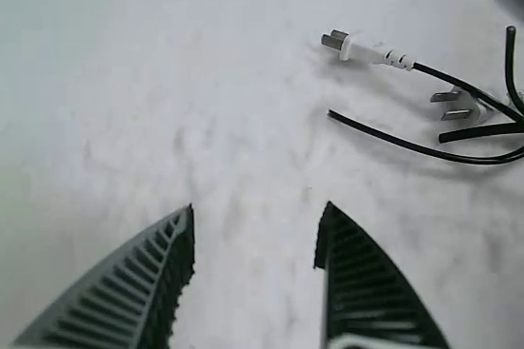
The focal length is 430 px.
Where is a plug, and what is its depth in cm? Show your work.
Pixel: (355, 46)
Opposite edges: (321, 42), (407, 55)
Size in the image = sqrt((407 - 321)^2 + (55 - 42)^2) = 87 px
Physical size: about 4.8 cm
Distance from the camera = focal length * physical size / size in the image = 430 * 4.8 / 87 = 23.7 cm
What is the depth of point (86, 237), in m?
0.212
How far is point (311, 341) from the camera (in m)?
0.179
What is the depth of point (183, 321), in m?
0.187
